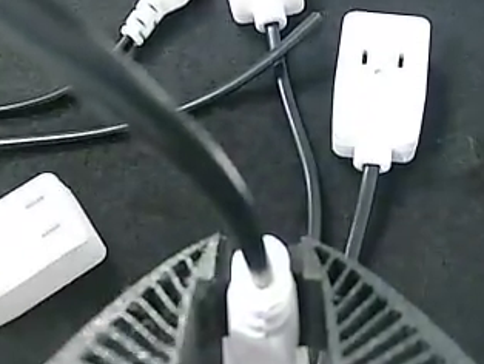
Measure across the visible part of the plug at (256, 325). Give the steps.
Real size: about 1.2 cm
Edge pixels: (227, 328), (298, 322)
Size in pixels = sqrt((298 - 227)^2 + (328 - 322)^2) = 71 px
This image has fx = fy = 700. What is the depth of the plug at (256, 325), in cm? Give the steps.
Distance = focal length * real size / size in pixels = 700 * 1.2 / 71 = 11.8 cm
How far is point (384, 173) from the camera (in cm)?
23.1
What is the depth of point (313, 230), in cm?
21.7
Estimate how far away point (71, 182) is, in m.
0.239
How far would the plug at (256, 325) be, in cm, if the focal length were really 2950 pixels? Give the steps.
Distance = focal length * real size / size in pixels = 2950 * 1.2 / 71 = 49.9 cm
